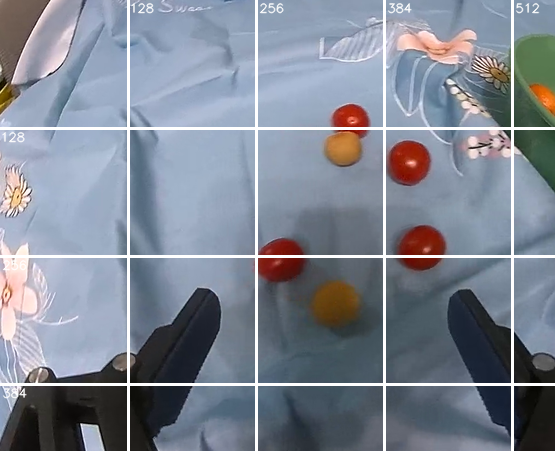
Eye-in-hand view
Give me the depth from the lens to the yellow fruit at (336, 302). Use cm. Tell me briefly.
It's about 17.4 cm away.
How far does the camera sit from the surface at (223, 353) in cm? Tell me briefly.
The depth is 18.6 cm.
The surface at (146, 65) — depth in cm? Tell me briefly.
About 35.4 cm from the camera.
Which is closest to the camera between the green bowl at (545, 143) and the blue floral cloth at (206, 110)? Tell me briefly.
The green bowl sits closer.
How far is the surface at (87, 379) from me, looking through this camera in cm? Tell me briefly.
It's roughly 7.3 cm from the lens.
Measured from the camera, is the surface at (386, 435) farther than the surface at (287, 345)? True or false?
false
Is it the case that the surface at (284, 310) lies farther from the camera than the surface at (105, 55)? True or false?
false
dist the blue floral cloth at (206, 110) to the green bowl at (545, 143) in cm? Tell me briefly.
roughly 27.6 cm
